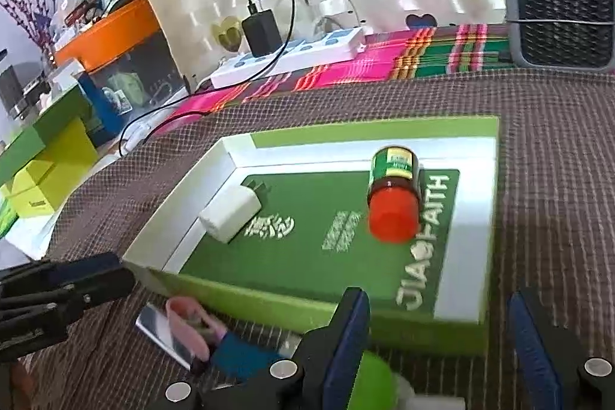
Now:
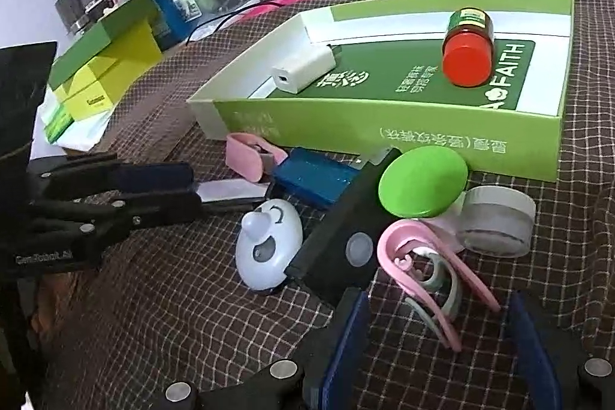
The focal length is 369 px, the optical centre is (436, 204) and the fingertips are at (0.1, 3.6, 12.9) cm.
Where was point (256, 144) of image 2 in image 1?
[195, 312]
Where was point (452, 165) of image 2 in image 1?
[383, 381]
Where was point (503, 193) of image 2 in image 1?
[432, 403]
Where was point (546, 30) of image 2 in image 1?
[470, 153]
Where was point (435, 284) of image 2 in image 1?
out of view
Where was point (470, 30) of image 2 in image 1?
[396, 183]
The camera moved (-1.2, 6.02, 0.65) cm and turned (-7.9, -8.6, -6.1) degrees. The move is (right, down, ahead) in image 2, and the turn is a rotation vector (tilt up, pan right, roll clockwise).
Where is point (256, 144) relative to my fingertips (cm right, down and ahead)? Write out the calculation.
Match in image 1: (195, 312)
Lens distortion: too large to triangulate
Depth by eye: about 19.3 cm
Right of the camera: about -10.4 cm
Down from the camera: about -3.5 cm
From the fingertips = (right, down, depth) - fingertips = (-10.4, -3.5, 19.3) - (0.1, 3.6, 12.9) = (-10.5, -7.1, 6.4) cm
Is that point where the fingertips would close? no
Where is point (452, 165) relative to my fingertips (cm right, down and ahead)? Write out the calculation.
Match in image 1: (383, 381)
Lens distortion: too large to triangulate
Depth by eye: about 13.1 cm
Right of the camera = (x - centre x) * depth / focal length = (452 - 436) * 13.1 / 369 = 0.6 cm
Down from the camera = (y - centre y) * depth / focal length = (165 - 204) * 13.1 / 369 = -1.4 cm
From the fingertips = (right, down, depth) - fingertips = (0.6, -1.4, 13.1) - (0.1, 3.6, 12.9) = (0.5, -5.0, 0.2) cm
Is that point where the fingertips would close? no
